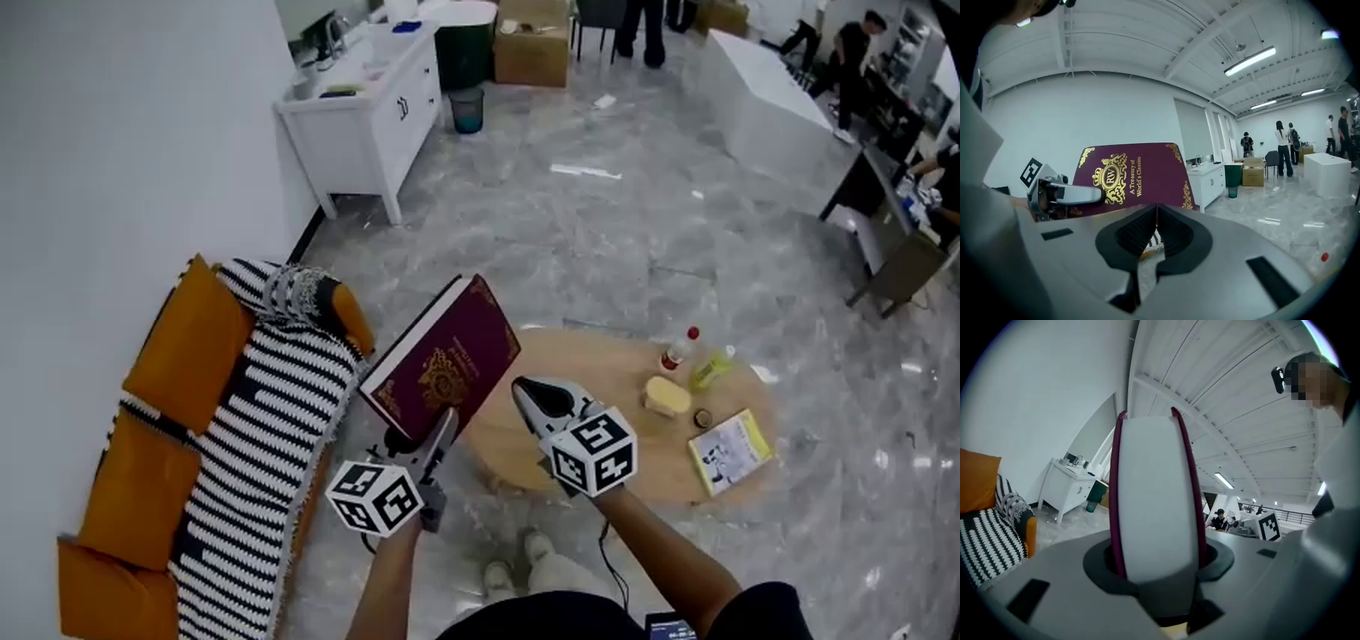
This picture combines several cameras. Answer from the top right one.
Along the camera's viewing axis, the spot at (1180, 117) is 2.2m out.
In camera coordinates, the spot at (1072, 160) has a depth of 1.0m.
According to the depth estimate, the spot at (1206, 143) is 2.6m from the camera.
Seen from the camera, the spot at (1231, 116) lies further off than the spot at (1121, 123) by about 2.5m.
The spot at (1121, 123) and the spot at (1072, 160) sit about 0.9m from each other.
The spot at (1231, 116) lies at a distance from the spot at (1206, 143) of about 3.2m.
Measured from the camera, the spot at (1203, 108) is 2.8m away.
